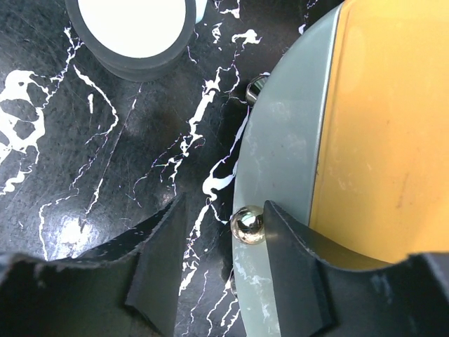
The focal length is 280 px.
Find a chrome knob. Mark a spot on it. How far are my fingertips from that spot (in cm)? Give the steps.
Where the fingertips would meet: at (224, 207), depth ≈ 14.9 cm
Chrome knob: at (247, 221), depth ≈ 15.1 cm
Ahead = object depth - fingertip depth = 15.1 - 14.9 = 0.2 cm
Right of the fingertips ≈ 1.3 cm
Down from the fingertips ≈ 0.8 cm
Straight-line distance = sqrt(ahead^2 + right^2 + down^2) = sqrt(0.2^2 + 1.3^2 + 0.8^2) = 1.5 cm
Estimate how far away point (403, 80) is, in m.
0.095
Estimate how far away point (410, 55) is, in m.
0.093
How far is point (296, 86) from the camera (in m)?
0.131
